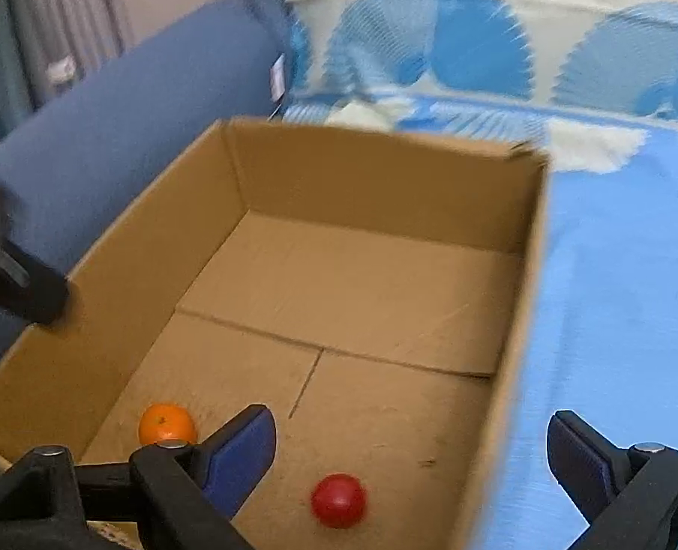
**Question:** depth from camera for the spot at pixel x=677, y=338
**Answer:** Approximately 15 inches

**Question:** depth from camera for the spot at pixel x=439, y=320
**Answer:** Approximately 16 inches

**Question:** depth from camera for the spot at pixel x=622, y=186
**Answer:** Approximately 20 inches

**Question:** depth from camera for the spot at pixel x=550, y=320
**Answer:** Approximately 17 inches

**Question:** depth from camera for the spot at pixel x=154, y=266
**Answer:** Approximately 17 inches

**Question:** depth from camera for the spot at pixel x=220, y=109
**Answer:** Approximately 23 inches

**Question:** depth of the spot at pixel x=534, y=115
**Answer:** Approximately 24 inches

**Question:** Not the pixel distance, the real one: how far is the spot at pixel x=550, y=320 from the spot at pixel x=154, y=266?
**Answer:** Approximately 12 inches

